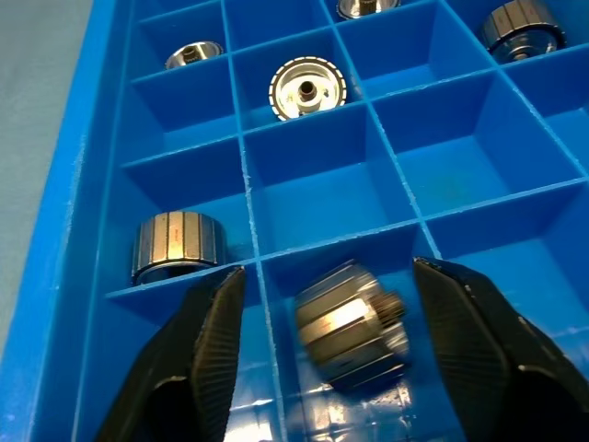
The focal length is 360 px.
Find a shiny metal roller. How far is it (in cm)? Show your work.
Pixel: (348, 321)
Endpoints: (326, 276), (381, 374)
Span in pixels = sqrt((381 - 326)^2 + (374 - 276)^2) = 112 px
Physical span: about 3.4 cm
Depth = focal length * physical span / span in pixels = 360 * 3.4 / 112 = 10.9 cm
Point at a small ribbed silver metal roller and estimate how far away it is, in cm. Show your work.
Pixel: (179, 243)
Endpoints: (134, 253), (223, 232)
Span in pixels = sqrt((223 - 134)^2 + (253 - 232)^2) = 91 px
Physical span: about 3.3 cm
Depth = focal length * physical span / span in pixels = 360 * 3.3 / 91 = 13.1 cm
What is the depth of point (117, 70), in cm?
17.3
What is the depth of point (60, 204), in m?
0.12
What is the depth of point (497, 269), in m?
0.14
